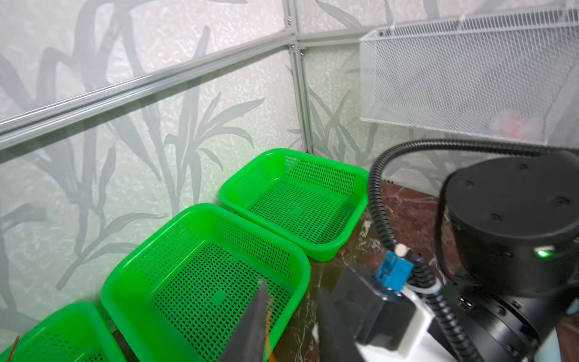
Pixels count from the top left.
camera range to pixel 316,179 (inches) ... 26.2
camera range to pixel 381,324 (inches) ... 4.1
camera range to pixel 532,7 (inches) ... 14.4
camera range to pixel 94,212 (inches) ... 16.8
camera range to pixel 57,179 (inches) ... 14.8
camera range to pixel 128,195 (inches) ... 18.3
